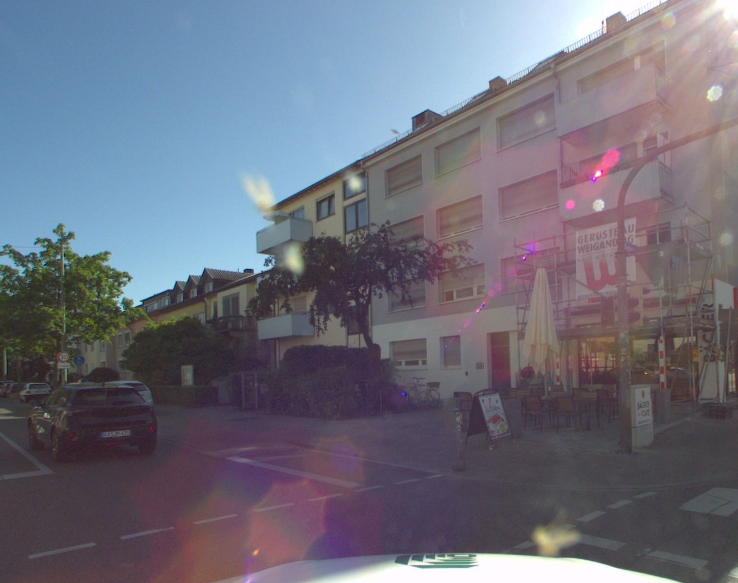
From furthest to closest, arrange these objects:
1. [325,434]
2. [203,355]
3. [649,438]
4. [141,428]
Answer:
[203,355], [325,434], [141,428], [649,438]

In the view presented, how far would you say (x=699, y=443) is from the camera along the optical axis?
9.13 metres

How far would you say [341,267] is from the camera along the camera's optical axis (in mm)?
15214

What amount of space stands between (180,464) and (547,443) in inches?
282

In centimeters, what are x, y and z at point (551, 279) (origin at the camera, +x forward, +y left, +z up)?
(1612, -611, 41)

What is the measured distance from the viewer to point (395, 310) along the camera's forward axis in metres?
24.8

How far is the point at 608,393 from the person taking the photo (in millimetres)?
13232

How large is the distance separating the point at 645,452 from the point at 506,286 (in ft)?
38.3

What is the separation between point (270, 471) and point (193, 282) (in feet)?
134

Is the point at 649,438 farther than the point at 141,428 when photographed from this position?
No

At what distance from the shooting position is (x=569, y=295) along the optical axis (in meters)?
15.8

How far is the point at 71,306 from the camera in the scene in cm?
3117

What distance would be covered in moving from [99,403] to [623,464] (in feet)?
31.7

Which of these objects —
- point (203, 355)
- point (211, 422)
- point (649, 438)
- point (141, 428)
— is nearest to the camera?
point (649, 438)

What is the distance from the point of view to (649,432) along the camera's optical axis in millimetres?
9180

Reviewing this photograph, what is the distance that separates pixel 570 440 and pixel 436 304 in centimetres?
1294

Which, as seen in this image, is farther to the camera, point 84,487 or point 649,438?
point 649,438

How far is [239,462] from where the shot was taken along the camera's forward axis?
953cm

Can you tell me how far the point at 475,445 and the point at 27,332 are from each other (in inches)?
1182

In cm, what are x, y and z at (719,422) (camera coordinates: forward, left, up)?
(1121, -878, -317)

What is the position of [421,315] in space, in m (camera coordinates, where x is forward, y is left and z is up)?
(22.97, -2.53, -1.14)

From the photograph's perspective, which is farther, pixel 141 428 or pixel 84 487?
pixel 141 428

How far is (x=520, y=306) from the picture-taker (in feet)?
61.5
